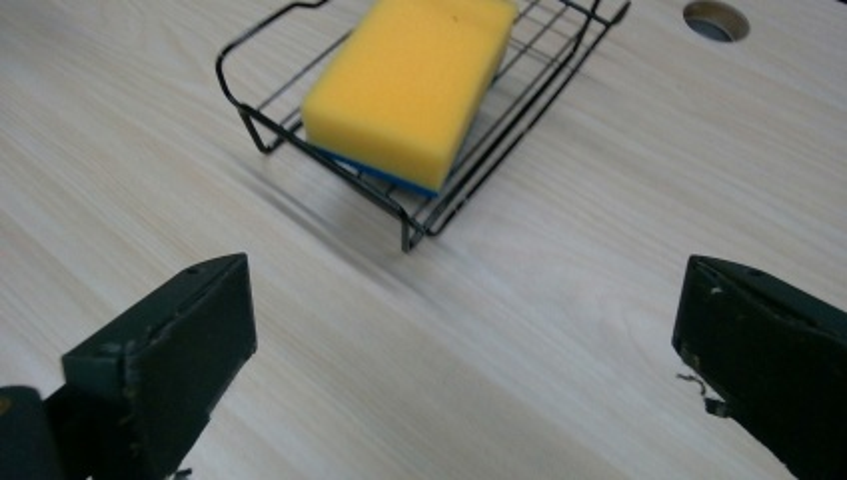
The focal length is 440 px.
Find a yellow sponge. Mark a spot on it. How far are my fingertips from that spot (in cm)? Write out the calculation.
Where the fingertips would meet: pixel (457, 264), depth: about 11.2 cm
Yellow sponge: pixel (392, 101), depth: about 19.2 cm
Forward = object depth - fingertip depth = 19.2 - 11.2 = 8.0 cm
Right of the fingertips: about -2.2 cm
Down from the fingertips: about -6.8 cm
Total distance = sqrt(forward^2 + right^2 + down^2) = sqrt(8.0^2 + (-2.2)^2 + (-6.8)^2) = 10.7 cm
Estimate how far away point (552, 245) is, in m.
0.24
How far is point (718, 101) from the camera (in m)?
0.29
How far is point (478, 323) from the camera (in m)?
0.22
